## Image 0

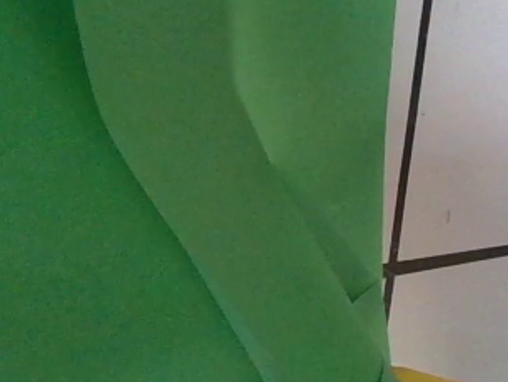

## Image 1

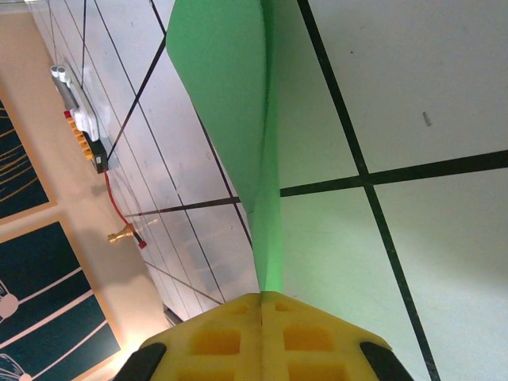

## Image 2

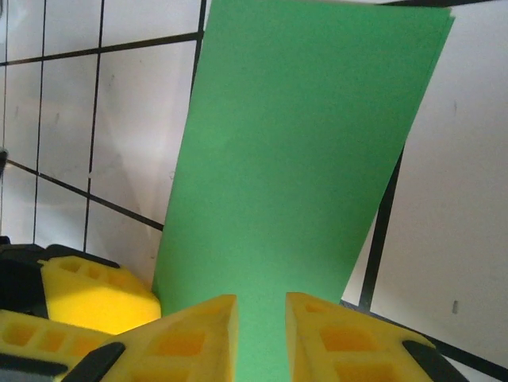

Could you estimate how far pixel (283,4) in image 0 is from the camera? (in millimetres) 128 mm.
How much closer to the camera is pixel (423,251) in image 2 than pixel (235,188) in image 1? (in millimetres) 80 mm.
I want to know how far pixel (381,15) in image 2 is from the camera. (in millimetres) 101 mm.
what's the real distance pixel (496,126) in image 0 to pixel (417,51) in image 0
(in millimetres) 50 mm.
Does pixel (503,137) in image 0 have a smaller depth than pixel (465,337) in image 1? No.
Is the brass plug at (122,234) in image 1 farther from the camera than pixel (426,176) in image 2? Yes.
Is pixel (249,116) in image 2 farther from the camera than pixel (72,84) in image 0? Yes.
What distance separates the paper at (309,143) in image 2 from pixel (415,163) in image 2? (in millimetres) 37 mm.
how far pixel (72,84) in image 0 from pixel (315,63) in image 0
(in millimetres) 53 mm.
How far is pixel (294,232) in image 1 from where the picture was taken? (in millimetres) 149 mm.
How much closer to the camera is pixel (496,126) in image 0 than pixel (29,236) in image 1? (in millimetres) 412 mm.
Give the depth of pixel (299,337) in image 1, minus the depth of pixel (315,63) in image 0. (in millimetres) -64 mm.
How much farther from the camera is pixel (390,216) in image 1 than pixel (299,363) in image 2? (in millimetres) 32 mm.
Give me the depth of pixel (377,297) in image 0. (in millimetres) 160 mm.
